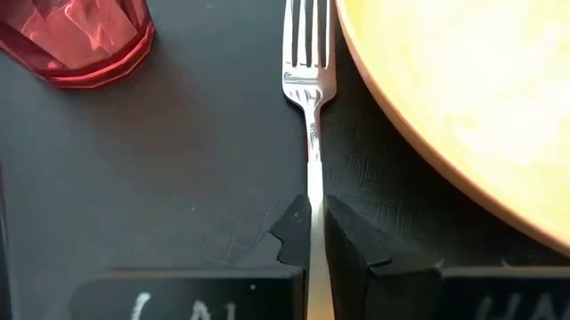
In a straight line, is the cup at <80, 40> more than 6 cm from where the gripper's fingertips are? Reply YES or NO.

YES

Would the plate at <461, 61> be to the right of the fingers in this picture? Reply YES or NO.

YES

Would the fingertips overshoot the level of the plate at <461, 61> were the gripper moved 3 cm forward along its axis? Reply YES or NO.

NO

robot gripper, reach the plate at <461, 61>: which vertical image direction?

up

